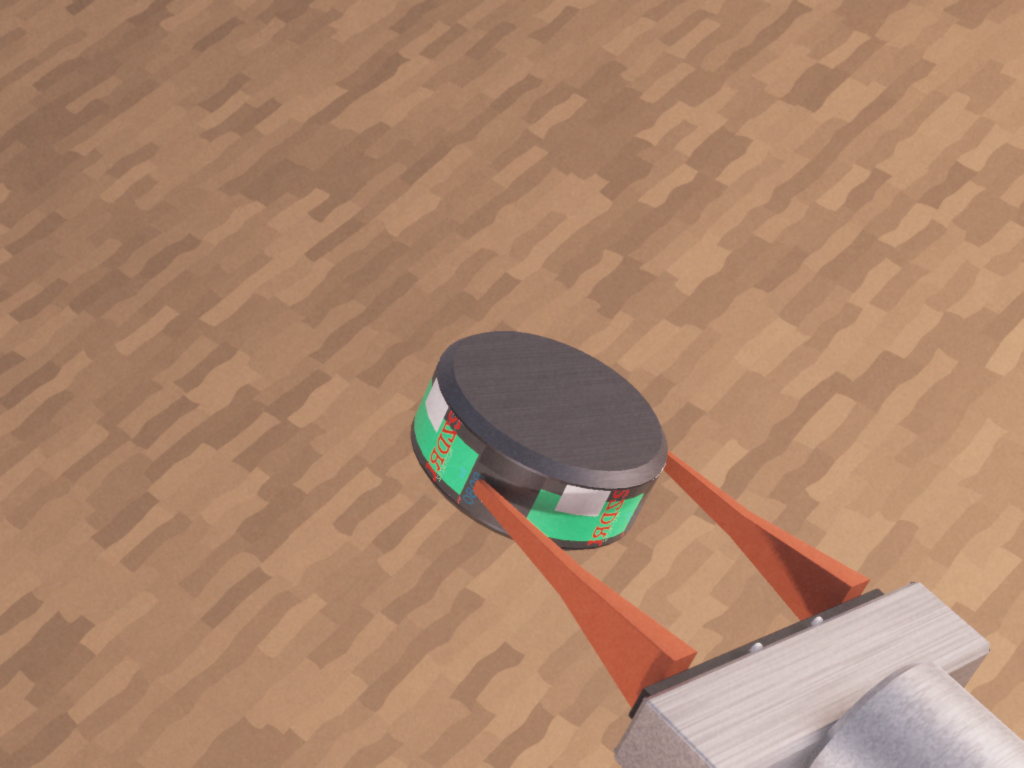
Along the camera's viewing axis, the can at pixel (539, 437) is 61 cm out.
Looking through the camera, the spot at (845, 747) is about 54 cm away.
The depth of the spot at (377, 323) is 239 cm.
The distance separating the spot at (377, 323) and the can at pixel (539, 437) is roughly 179 cm.
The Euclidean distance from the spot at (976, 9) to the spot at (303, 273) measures 103 cm.
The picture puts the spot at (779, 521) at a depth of 212 cm.
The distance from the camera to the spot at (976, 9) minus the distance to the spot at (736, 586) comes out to 59 cm.
